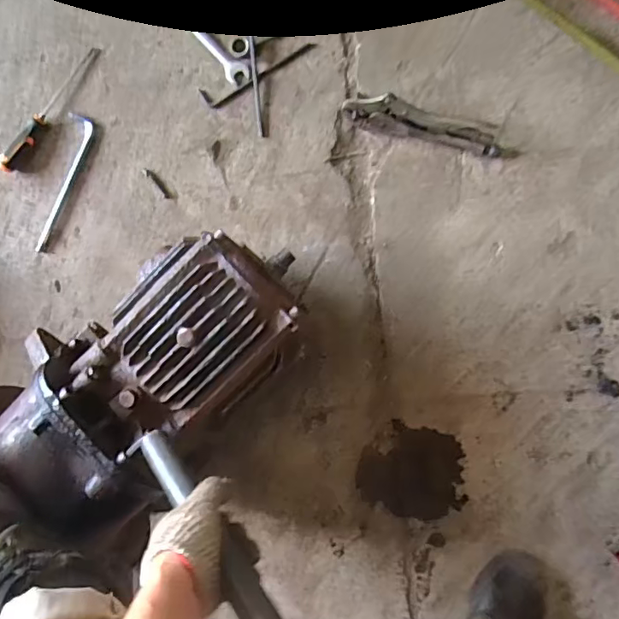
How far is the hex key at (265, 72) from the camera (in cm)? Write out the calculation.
Edges: (201, 95), (317, 45)
Physical size across the view ≈ 18.9 cm
Size in pixels = √((317 - 201)² + (95 - 45)²) = 126 px
Focal length ≈ 540 px
Depth = focal length · physical size / size in pixels = 540 · 18.9 / 126 = 81.0 cm
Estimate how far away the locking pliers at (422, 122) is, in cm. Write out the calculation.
Edges: (340, 108), (505, 150)
Physical size across the view ≈ 23.8 cm
Size in pixels = √((505 - 340)² + (150 - 108)²) = 170 px
Depth = focal length · physical size / size in pixels = 540 · 23.8 / 170 = 75.6 cm
